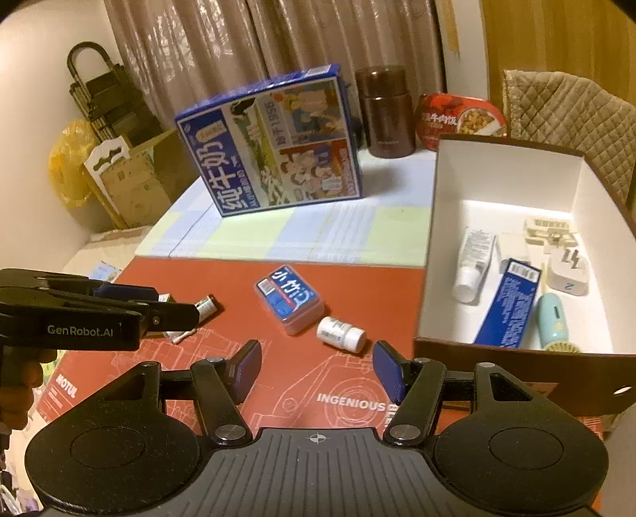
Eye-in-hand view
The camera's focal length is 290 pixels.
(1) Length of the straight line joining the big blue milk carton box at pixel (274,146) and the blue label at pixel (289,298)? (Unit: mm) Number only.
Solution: 253
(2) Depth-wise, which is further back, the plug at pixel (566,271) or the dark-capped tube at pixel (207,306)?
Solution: dark-capped tube
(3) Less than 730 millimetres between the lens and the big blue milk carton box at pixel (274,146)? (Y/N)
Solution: Y
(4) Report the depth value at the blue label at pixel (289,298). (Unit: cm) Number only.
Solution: 33.9
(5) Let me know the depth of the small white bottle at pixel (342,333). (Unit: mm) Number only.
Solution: 296
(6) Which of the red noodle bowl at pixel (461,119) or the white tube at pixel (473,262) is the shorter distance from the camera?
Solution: white tube
